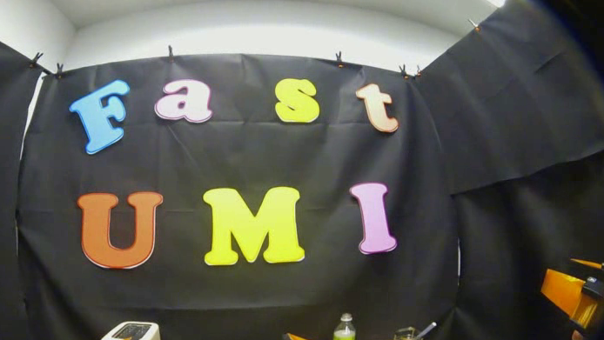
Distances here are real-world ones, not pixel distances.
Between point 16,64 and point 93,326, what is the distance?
1244 millimetres

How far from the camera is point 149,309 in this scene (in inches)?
26.33

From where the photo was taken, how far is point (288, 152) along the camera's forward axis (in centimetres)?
100.3

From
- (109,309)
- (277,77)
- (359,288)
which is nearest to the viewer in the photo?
(109,309)

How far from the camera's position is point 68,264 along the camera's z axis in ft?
2.048

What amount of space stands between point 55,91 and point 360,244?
1.452 metres

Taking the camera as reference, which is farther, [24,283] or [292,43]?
[292,43]

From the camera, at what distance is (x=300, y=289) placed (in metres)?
0.826

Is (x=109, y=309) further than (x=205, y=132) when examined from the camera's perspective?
No

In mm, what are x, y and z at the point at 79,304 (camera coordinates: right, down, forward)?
(-714, 493, 591)

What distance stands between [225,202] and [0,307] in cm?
89.7

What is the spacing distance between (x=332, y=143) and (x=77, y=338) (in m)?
1.250

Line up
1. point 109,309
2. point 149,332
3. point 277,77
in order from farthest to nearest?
1. point 277,77
2. point 109,309
3. point 149,332

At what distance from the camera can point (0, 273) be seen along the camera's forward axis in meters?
0.412

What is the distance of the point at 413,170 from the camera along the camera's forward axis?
43.57 inches

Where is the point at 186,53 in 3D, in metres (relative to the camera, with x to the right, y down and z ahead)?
(-0.513, -0.696, 1.211)

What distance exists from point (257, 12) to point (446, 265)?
6.011 feet

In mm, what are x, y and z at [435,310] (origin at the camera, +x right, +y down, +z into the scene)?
(557, 539, 845)

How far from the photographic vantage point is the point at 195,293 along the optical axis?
28.93 inches

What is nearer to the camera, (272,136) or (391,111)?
(272,136)

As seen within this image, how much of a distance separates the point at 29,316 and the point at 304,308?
3.248 ft

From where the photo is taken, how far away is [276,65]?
1.135 meters

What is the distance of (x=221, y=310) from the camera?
0.736m
